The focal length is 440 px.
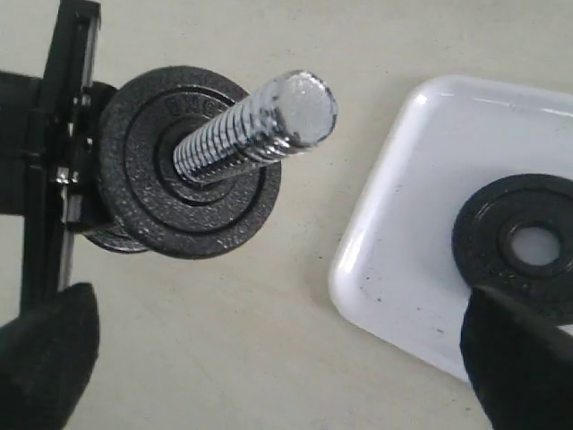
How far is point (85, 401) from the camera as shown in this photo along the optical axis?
369 millimetres

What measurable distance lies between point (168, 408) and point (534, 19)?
1.320 ft

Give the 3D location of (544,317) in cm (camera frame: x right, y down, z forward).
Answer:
(14.5, 6.8, 24.8)

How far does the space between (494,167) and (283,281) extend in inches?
6.71

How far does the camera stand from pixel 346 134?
363 mm

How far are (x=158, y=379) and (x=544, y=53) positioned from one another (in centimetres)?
38.0

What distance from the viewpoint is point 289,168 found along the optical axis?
0.373 m

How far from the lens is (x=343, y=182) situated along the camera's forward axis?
34.7 centimetres

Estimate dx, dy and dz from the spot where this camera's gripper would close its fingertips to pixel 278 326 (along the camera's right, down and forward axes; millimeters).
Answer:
(-4, 65, 204)

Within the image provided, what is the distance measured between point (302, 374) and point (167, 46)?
0.378 meters

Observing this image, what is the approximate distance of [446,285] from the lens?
0.287 m

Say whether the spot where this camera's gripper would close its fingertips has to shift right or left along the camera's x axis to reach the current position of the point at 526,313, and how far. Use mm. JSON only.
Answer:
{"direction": "right", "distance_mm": 55}

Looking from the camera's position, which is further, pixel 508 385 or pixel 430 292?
pixel 430 292

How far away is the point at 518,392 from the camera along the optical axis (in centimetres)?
9.4

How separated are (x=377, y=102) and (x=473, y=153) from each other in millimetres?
89

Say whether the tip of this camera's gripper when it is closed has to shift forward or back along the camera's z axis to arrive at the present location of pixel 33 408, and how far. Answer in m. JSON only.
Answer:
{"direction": "back", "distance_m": 0.029}

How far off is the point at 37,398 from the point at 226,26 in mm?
440

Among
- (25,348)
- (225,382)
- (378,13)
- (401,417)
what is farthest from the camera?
(378,13)

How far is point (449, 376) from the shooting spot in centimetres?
26.8

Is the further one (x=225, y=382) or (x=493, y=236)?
(x=225, y=382)

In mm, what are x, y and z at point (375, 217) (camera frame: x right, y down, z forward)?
(66, 17, 322)

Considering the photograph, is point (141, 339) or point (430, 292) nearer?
point (430, 292)

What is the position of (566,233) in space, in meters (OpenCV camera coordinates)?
(0.164, 0.023, 0.259)

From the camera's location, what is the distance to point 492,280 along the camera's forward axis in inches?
10.46

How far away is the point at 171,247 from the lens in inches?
5.74

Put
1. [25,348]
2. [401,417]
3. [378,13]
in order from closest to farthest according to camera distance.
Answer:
[25,348]
[401,417]
[378,13]

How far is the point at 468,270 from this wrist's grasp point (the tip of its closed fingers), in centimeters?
19.2
